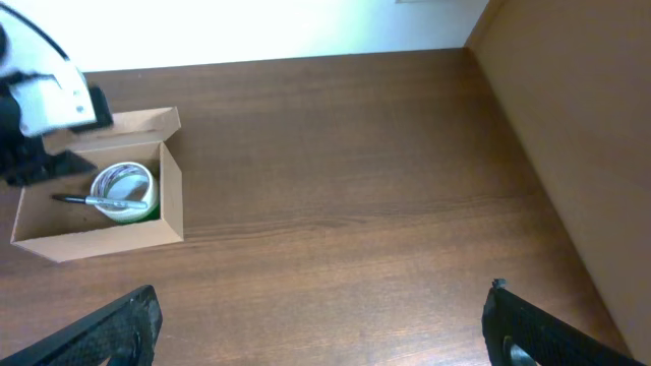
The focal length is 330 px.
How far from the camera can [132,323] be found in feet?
0.267

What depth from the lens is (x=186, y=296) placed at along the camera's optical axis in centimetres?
50.8

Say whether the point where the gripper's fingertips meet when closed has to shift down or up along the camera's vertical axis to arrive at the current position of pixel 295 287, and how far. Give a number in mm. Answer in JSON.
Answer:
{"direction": "down", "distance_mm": 134}

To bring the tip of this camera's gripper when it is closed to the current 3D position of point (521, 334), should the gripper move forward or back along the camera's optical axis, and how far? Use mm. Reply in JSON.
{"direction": "back", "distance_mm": 18}

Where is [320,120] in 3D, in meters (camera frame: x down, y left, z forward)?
(-0.128, 0.003, 0.688)

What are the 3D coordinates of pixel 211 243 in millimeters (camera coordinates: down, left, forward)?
(103, 186, 549)

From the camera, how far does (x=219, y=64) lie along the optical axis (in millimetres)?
740

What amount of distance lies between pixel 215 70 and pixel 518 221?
69.5 cm

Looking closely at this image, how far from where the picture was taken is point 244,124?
2.193 feet

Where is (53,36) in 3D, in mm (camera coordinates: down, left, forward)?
(-277, 511, 620)

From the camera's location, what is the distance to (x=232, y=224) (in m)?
0.569

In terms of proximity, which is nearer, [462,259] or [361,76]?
[462,259]

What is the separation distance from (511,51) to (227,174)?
649 millimetres

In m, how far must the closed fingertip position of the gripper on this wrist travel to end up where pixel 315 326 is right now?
0.448

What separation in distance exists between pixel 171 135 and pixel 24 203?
24.9cm

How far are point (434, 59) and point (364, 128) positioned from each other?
0.293 m

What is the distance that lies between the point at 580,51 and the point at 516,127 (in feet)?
0.619

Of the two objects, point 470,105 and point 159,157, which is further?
point 470,105

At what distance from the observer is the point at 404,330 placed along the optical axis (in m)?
0.510

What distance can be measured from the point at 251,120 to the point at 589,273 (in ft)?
2.254

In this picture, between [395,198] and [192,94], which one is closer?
[395,198]

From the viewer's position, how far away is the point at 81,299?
49.4cm

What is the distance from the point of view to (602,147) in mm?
535

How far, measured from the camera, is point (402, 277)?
549mm

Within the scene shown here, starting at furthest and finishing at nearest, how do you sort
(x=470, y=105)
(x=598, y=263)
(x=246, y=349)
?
(x=470, y=105) → (x=598, y=263) → (x=246, y=349)

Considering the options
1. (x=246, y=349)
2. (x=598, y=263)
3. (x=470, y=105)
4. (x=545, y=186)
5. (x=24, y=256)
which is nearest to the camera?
(x=246, y=349)

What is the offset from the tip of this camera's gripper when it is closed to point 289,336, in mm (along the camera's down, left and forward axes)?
(196, 49, 399)
